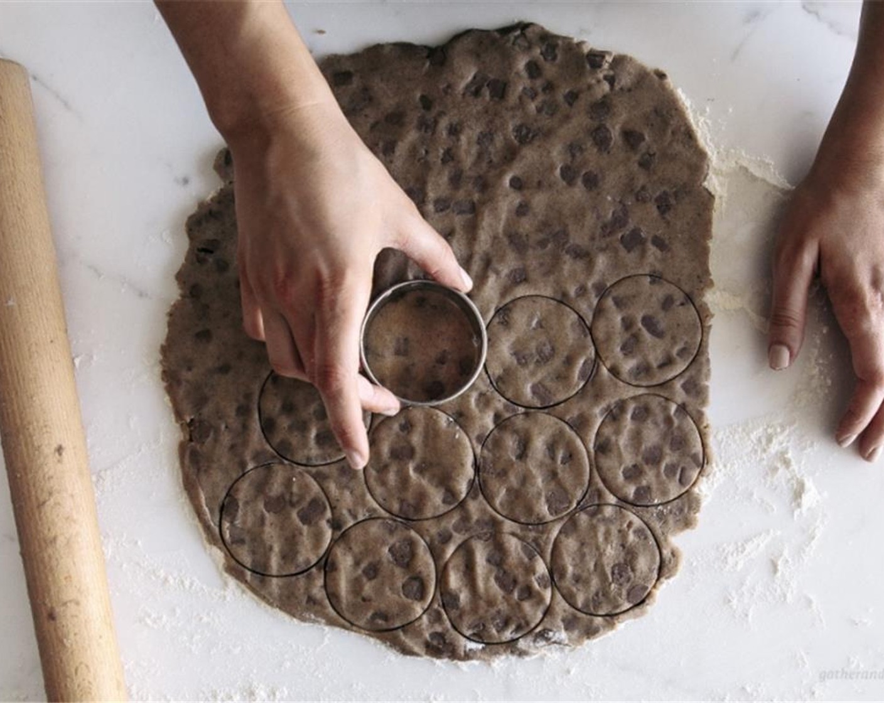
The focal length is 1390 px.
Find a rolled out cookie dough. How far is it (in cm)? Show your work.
Location: (547, 391)
Edges: (370, 635), (604, 51)
Apparent size = √((604 - 370)² + (635 - 51)²) = 629 px
Physical size ≈ 30.4 cm
Distance = focal length × physical size / apparent size = 1390 × 30.4 / 629 = 67.2 cm
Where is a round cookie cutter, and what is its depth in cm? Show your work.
Location: (459, 305)
Edges: (370, 304), (485, 356)
Apparent size = √((485 - 370)² + (356 - 304)²) = 126 px
Physical size ≈ 6.0 cm
Distance = focal length × physical size / apparent size = 1390 × 6.0 / 126 = 66.2 cm
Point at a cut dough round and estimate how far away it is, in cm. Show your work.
Location: (422, 345)
Edges: (375, 311), (470, 378)
Apparent size = √((470 - 375)² + (378 - 311)²) = 116 px
Physical size ≈ 5.6 cm
Distance = focal length × physical size / apparent size = 1390 × 5.6 / 116 = 67.1 cm
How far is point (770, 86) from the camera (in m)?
0.70
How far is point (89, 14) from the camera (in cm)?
70.0
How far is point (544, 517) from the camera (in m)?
0.67
